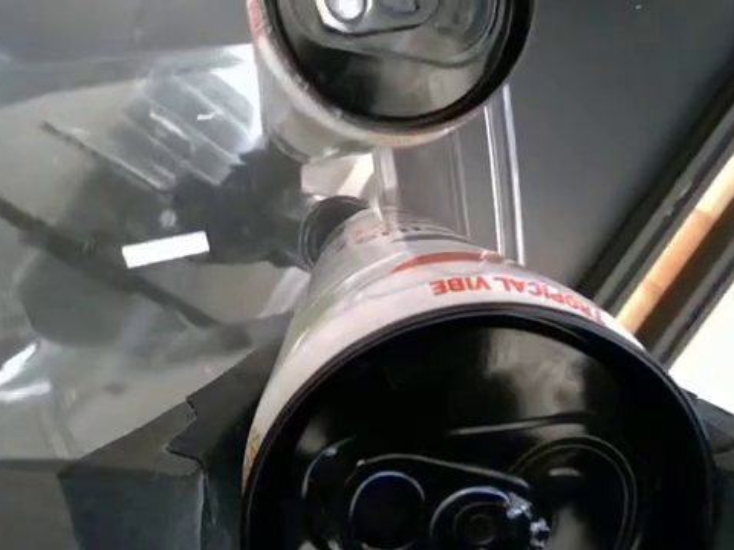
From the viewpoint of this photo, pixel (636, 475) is 6 cm away.
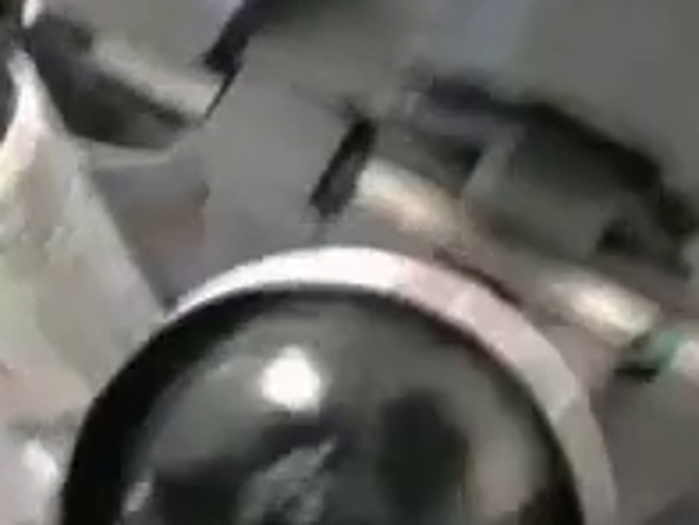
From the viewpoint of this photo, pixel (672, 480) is 19 cm away.
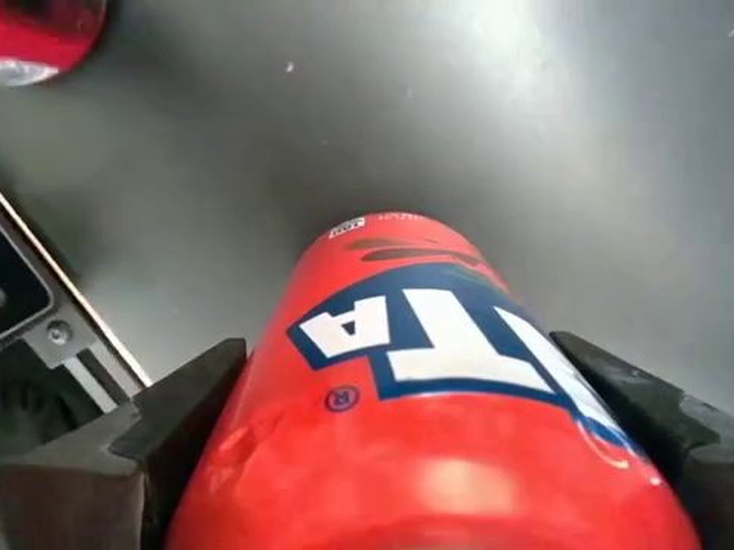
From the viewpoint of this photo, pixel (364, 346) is 6 cm away.
